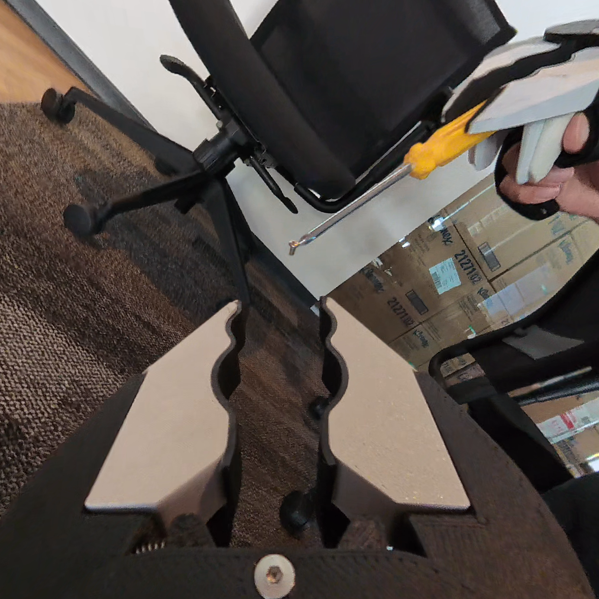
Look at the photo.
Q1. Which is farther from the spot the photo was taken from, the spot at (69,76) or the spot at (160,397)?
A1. The spot at (69,76).

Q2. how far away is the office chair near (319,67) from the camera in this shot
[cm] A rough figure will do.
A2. 103 centimetres.

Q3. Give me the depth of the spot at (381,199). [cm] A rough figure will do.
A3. 136 centimetres.

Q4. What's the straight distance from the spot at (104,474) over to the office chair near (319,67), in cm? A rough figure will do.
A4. 117 centimetres.

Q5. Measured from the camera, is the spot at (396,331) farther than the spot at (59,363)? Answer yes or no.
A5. Yes.

